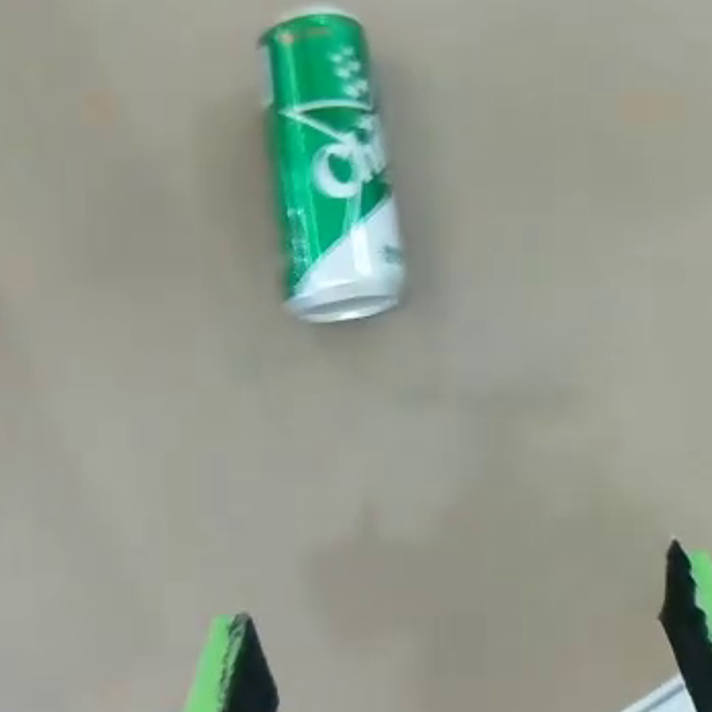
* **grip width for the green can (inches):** 1.9
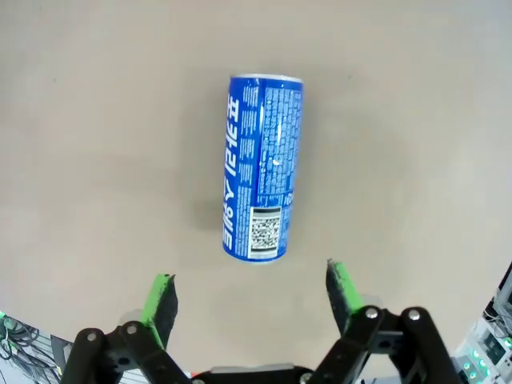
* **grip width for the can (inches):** 2.0
